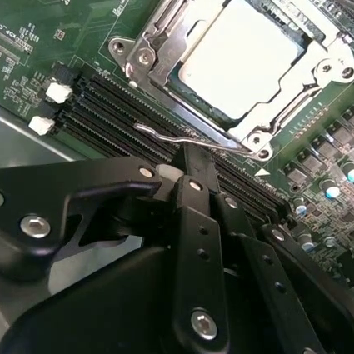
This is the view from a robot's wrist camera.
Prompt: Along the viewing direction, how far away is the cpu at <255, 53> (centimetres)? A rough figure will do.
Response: The depth is 15 cm.

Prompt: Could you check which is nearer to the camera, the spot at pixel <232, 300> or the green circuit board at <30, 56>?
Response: The spot at pixel <232, 300> is closest.

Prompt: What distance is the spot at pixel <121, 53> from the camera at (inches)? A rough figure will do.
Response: About 6 in from the camera.

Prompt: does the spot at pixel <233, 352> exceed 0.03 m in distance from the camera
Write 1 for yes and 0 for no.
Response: 1

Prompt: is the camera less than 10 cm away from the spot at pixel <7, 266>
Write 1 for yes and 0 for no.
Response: 1

